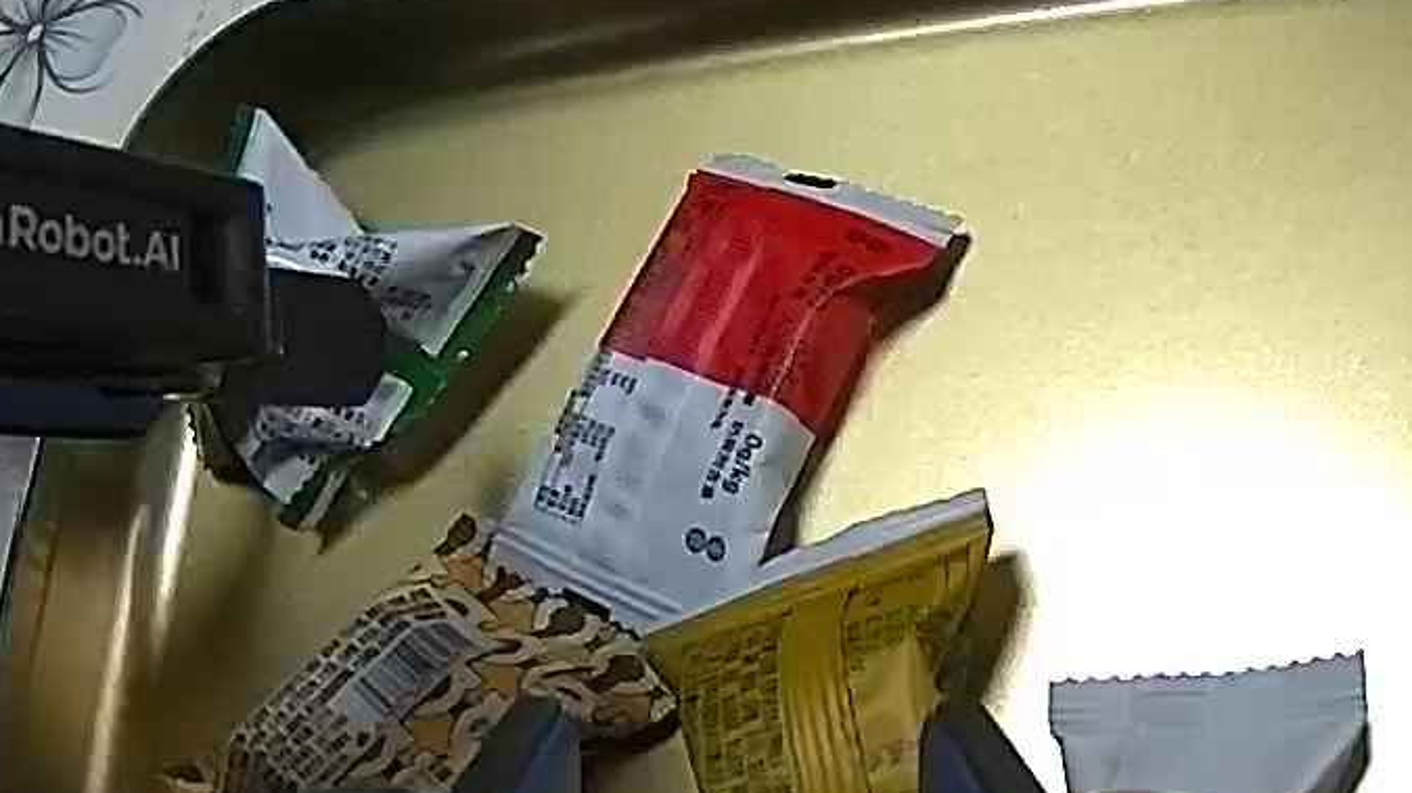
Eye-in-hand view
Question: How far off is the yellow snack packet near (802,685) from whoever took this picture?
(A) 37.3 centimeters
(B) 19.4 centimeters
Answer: (B) 19.4 centimeters

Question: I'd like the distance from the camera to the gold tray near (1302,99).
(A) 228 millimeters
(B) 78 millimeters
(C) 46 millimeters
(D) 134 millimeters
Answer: (A) 228 millimeters

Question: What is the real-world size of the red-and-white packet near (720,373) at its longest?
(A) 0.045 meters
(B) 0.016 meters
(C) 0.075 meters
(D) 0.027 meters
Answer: (C) 0.075 meters

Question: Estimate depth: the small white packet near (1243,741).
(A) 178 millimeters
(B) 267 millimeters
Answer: (A) 178 millimeters

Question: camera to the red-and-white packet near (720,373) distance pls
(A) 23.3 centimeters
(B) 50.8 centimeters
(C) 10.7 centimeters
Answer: (A) 23.3 centimeters

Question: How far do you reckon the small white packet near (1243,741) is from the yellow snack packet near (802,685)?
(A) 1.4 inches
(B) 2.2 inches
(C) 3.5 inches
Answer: (B) 2.2 inches

